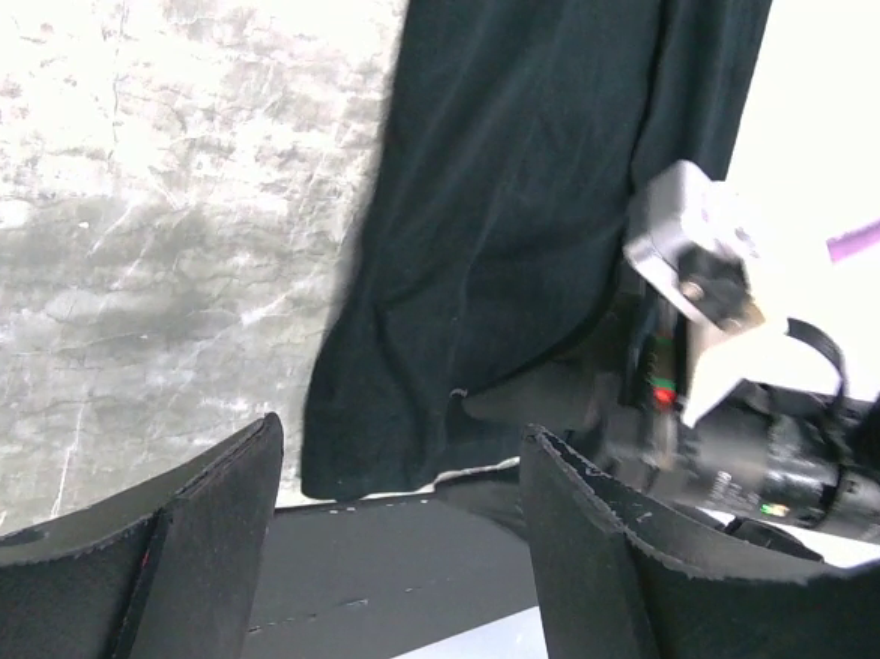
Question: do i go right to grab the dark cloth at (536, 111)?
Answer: yep

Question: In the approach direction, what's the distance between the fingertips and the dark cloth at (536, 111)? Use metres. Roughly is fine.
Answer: 0.20

